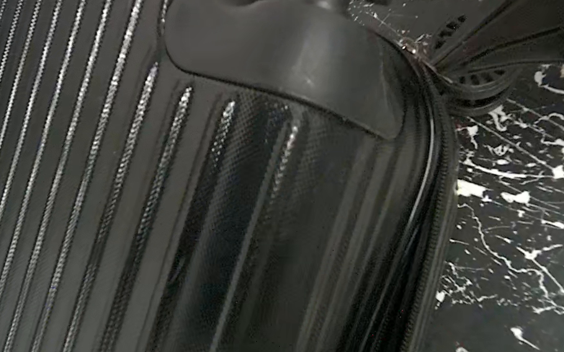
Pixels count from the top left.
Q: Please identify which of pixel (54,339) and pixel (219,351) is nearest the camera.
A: pixel (219,351)
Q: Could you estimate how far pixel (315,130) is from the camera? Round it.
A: 12 centimeters
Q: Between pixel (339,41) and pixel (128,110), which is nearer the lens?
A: pixel (339,41)
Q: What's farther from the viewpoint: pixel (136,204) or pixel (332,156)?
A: pixel (136,204)
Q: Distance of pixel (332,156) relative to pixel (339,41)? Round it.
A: 3 centimeters
